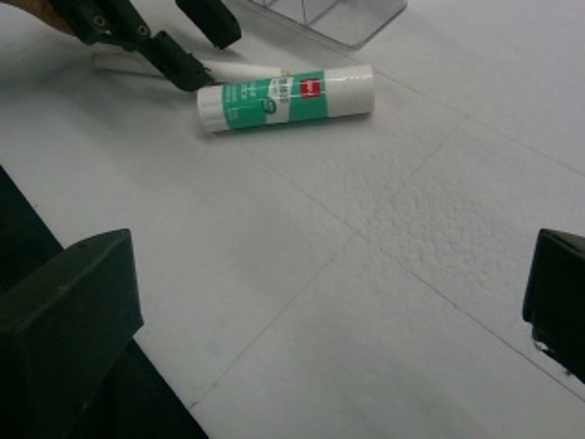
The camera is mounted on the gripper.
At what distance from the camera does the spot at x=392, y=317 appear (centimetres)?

approximately 17.1 centimetres

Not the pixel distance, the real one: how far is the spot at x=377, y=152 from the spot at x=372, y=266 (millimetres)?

approximately 65 millimetres

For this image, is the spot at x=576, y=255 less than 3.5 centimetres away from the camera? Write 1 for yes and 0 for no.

0

